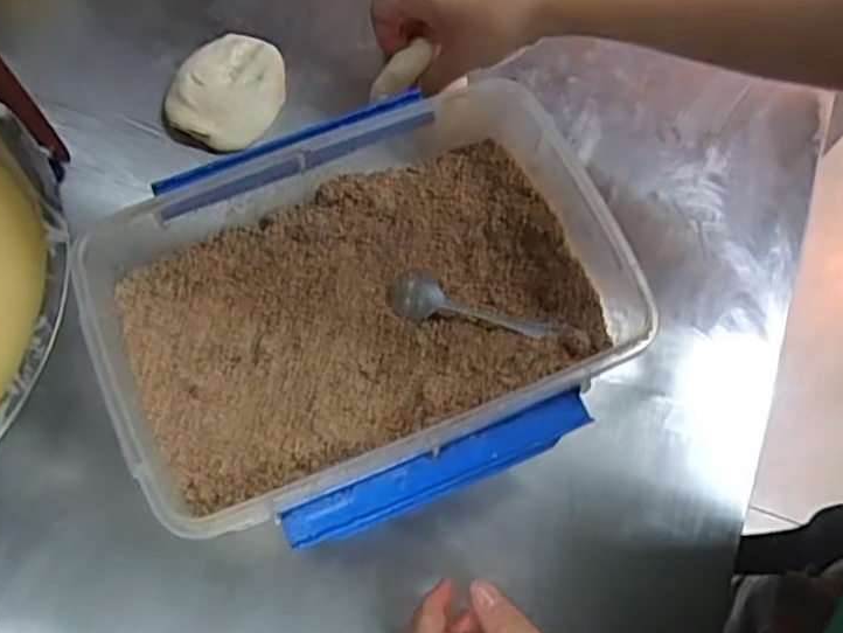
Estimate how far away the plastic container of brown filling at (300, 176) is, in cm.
48.0
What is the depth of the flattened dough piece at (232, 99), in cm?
58.4
